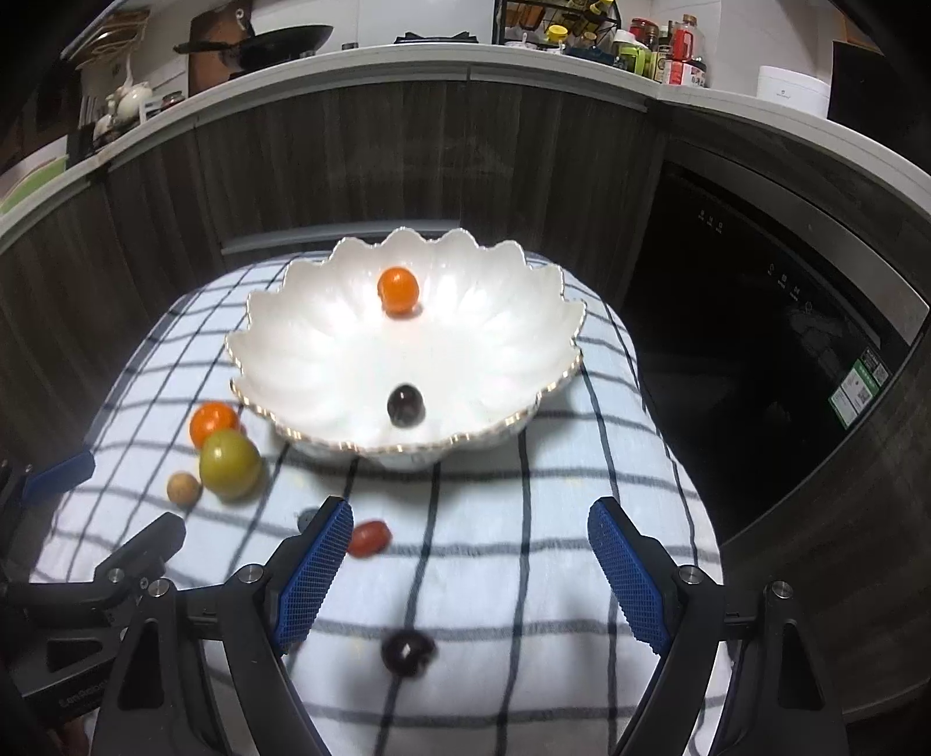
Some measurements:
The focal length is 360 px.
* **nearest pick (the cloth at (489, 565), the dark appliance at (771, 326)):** the cloth
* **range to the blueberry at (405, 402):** 24.7 cm
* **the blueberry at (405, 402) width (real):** 2.6 cm
